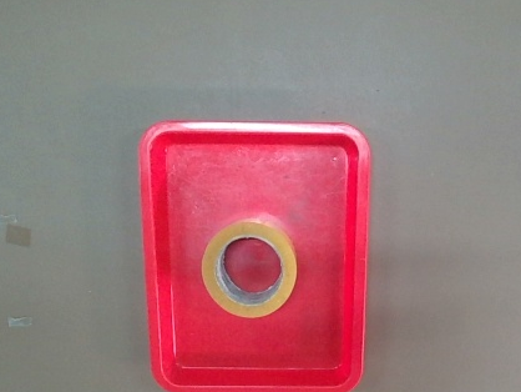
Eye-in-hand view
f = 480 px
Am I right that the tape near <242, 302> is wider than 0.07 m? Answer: yes
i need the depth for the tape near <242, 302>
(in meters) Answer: 0.571 m
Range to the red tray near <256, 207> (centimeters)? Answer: 58.9 cm
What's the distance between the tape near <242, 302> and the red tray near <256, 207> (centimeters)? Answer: 11.6 cm
